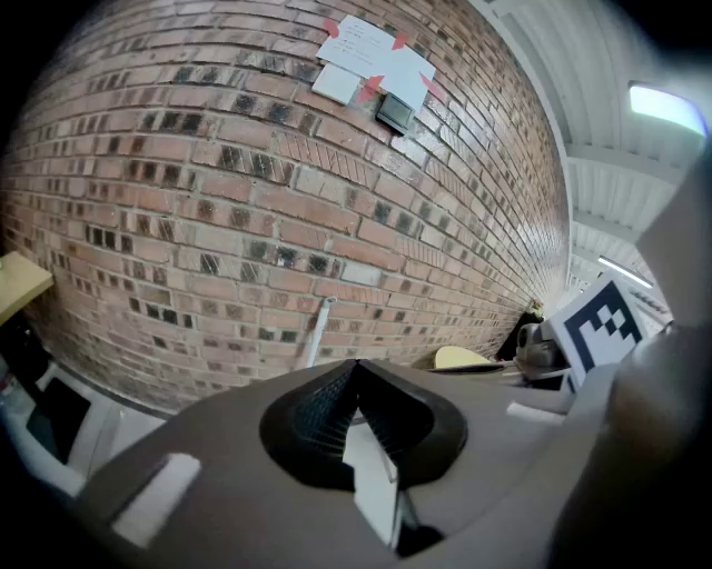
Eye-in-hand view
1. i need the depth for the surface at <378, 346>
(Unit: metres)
0.631 metres
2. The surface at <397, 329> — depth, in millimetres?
631 millimetres
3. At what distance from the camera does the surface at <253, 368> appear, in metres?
0.468 metres
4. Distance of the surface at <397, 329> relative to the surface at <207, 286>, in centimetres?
62.8 centimetres
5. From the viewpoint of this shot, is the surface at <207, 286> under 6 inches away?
no
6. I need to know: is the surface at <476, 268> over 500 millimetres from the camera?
yes
